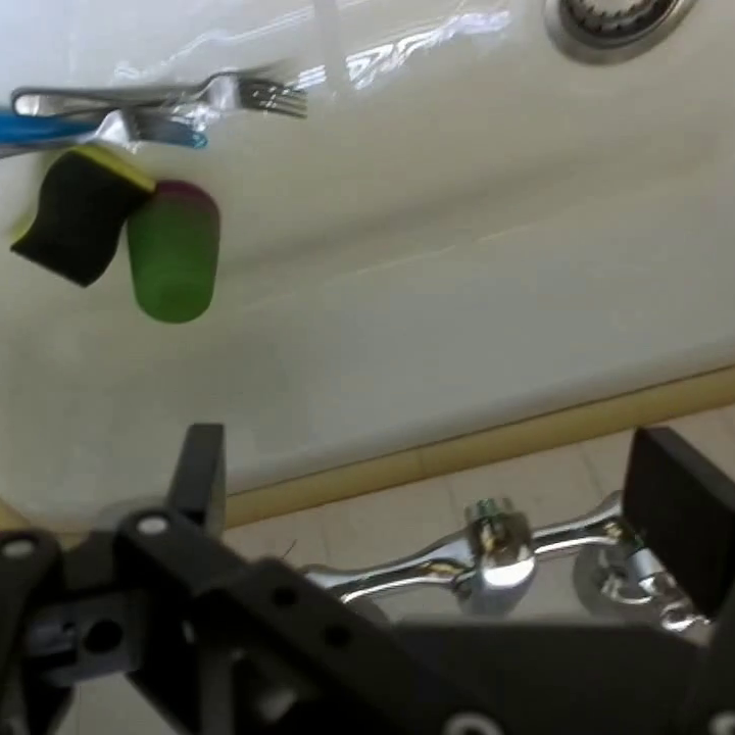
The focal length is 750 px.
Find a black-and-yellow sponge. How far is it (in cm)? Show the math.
Location: (81, 219)
Endpoints: (40, 186), (119, 239)
Span in the image = sqrt((119 - 40)^2 + (239 - 186)^2) = 95 px
Actual span ≈ 7.2 cm
Depth = focal length * actual span / span in the image = 750 * 7.2 / 95 = 56.8 cm
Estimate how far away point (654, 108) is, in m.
0.60
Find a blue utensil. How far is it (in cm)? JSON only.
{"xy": [27, 126], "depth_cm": 54.3}
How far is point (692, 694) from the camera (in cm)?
7.4
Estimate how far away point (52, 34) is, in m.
0.51
